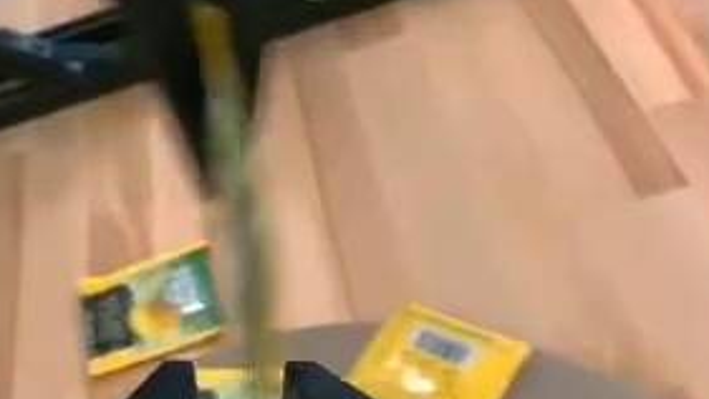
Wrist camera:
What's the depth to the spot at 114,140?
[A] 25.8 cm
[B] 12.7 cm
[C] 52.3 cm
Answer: [C] 52.3 cm
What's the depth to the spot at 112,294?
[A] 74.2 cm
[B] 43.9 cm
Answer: [B] 43.9 cm
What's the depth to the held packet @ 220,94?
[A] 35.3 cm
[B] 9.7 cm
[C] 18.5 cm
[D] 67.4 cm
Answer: [C] 18.5 cm
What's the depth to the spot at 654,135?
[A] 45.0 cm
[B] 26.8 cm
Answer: [A] 45.0 cm
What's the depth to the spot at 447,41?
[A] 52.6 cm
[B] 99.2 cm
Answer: [A] 52.6 cm
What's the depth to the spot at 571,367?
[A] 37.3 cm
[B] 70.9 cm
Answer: [A] 37.3 cm
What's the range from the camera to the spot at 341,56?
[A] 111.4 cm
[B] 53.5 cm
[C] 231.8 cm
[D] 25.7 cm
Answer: [B] 53.5 cm
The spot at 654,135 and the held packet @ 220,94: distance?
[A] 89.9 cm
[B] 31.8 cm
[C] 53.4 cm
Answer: [B] 31.8 cm
